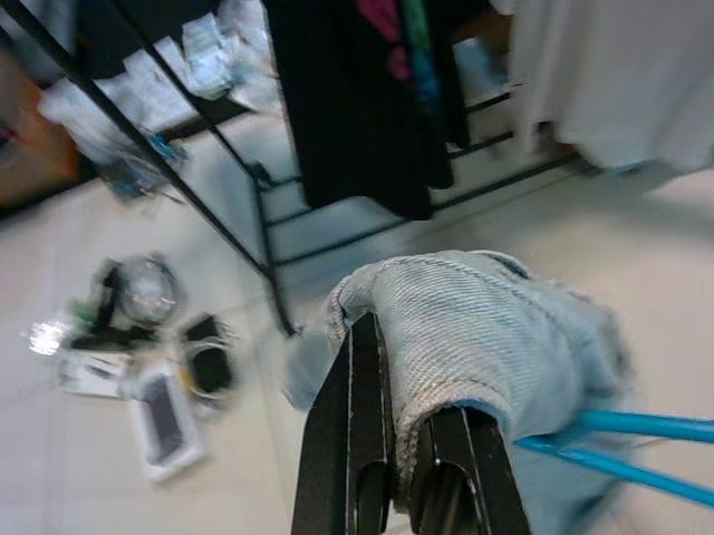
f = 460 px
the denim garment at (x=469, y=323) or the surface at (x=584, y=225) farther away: The surface at (x=584, y=225).
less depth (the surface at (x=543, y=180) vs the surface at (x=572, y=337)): The surface at (x=572, y=337).
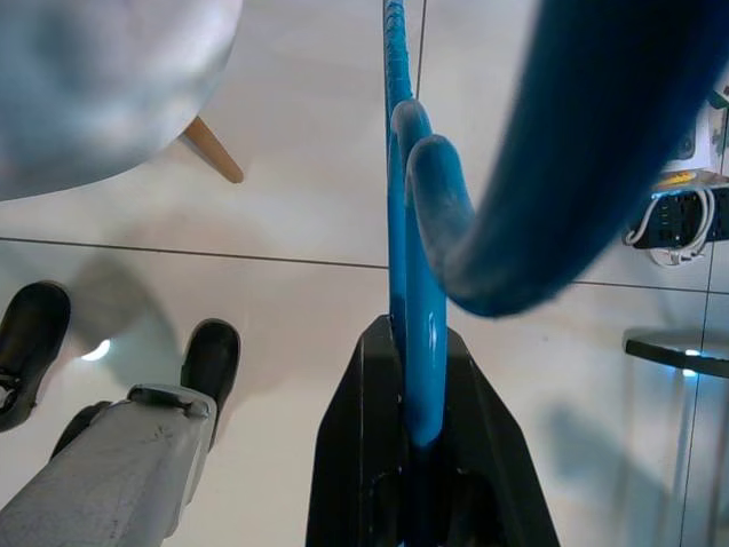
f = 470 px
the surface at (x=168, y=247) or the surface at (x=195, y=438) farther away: The surface at (x=168, y=247).
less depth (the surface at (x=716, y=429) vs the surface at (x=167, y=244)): The surface at (x=167, y=244).
